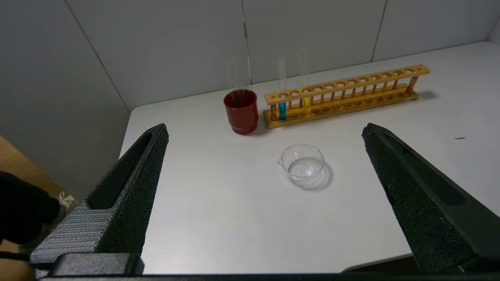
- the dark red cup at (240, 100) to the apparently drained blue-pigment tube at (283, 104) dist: 10.9cm.
